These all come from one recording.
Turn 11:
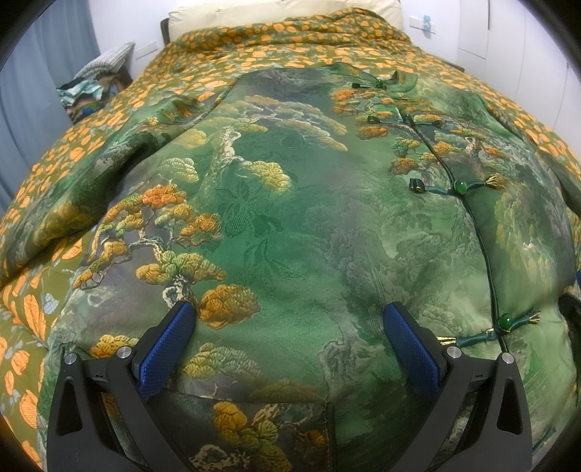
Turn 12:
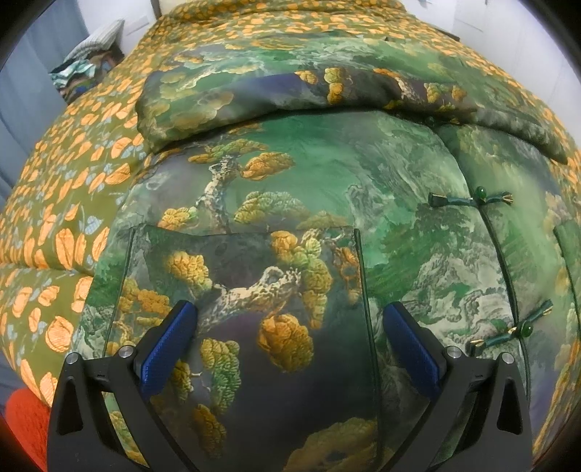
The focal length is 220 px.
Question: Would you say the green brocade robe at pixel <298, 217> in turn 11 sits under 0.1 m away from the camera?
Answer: No

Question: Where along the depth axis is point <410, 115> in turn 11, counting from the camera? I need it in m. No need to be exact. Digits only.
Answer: 0.20

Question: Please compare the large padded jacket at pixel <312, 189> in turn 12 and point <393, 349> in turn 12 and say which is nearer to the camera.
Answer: point <393, 349> in turn 12

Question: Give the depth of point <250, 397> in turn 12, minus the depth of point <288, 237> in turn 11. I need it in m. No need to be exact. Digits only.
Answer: -0.05

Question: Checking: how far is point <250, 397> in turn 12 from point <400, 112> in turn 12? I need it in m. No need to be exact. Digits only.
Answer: 0.22

